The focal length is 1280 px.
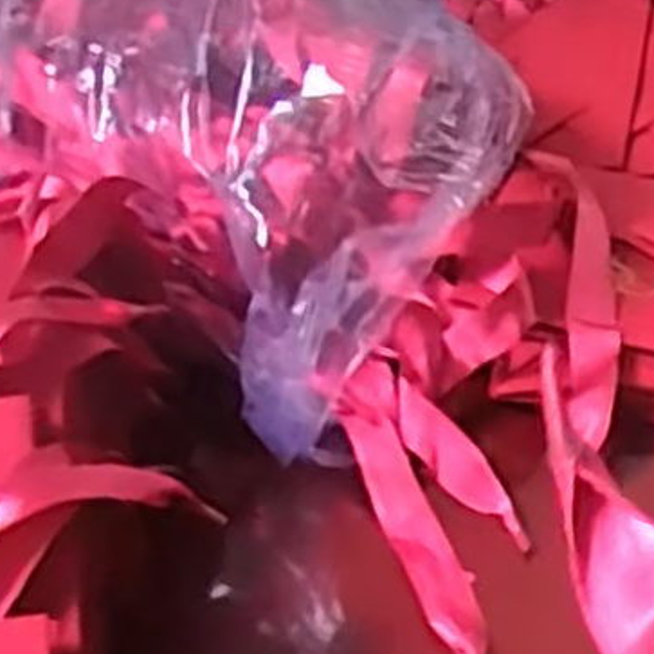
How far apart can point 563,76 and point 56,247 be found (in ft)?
1.15

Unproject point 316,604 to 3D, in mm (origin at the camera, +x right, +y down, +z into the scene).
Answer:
(-4, 110, 515)

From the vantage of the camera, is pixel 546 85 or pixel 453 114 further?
pixel 546 85

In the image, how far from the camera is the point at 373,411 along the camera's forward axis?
0.52 metres

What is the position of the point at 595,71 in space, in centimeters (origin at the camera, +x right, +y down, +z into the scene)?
(15.0, -14.3, 70.9)

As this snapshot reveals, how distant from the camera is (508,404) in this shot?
1.720ft

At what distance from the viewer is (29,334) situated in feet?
1.51

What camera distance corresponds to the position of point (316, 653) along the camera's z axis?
1.735 ft

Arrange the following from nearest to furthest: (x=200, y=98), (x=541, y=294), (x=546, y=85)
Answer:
(x=200, y=98), (x=541, y=294), (x=546, y=85)

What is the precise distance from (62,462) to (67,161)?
0.18 meters

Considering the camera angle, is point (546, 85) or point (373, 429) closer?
point (373, 429)

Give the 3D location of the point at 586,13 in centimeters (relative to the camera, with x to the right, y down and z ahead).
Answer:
(15.7, -18.9, 76.2)

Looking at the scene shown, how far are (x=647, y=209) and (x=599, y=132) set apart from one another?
10.7 cm

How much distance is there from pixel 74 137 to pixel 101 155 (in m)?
0.02

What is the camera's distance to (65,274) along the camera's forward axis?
48.0cm

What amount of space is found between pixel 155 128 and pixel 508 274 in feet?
0.52

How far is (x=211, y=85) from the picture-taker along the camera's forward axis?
0.49 metres

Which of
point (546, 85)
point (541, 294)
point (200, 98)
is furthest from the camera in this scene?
point (546, 85)

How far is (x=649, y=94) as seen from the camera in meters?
0.69

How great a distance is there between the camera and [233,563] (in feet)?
1.98

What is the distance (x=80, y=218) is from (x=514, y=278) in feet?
0.58

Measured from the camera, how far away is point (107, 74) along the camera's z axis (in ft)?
1.71
